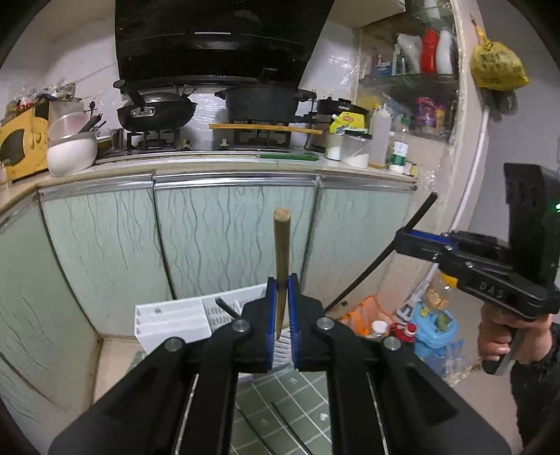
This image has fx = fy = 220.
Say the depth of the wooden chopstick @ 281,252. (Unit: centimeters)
9.7cm
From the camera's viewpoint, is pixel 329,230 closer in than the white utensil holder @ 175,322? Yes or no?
no
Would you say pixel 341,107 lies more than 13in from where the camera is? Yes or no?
yes
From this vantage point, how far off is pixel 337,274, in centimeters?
78.5cm
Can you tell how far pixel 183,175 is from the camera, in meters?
0.487m
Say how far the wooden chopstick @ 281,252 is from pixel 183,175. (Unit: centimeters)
48.2cm
